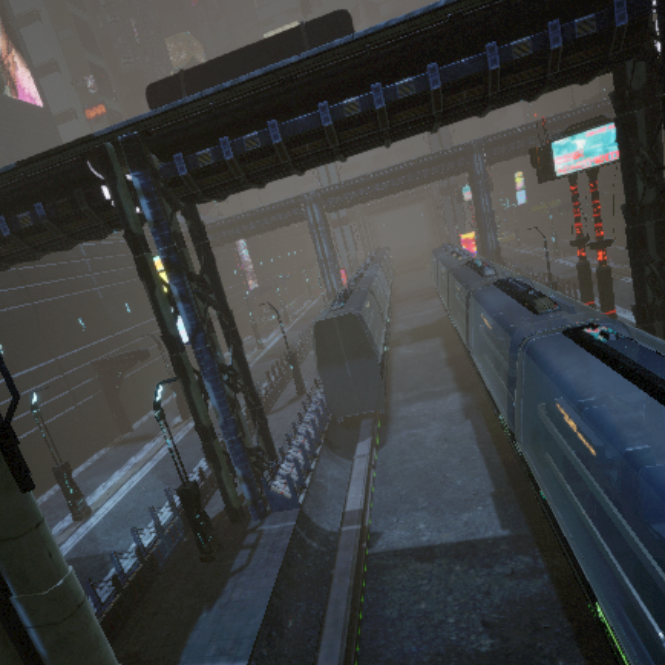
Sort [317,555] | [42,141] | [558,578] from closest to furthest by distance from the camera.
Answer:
[558,578]
[317,555]
[42,141]

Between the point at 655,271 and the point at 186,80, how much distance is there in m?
16.5

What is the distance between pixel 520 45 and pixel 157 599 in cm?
1664

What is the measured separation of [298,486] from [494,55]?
537 inches

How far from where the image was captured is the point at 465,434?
2044 cm

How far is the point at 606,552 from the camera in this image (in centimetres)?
732

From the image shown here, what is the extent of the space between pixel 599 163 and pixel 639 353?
1477 cm

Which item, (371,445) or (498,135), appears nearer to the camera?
(371,445)

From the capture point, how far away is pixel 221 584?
42.0 ft

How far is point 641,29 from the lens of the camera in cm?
1209

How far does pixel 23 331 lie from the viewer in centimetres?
2534

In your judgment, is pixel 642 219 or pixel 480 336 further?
pixel 480 336

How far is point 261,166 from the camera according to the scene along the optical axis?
44.6 ft

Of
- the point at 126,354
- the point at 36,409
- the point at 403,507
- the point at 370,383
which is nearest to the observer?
the point at 403,507

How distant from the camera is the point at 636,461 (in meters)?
6.91

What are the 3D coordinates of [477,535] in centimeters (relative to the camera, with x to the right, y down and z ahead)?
(420, 595, 1384)

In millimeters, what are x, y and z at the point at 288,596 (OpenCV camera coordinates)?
(-1165, 7033, 12313)

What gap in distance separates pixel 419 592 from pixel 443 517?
131 inches

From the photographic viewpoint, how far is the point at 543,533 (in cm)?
1323

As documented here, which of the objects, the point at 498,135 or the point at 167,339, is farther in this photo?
the point at 498,135

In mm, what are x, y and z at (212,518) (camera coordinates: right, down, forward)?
(-4252, 6601, 16566)

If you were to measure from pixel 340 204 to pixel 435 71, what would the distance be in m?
30.8

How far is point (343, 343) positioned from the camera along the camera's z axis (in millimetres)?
21860
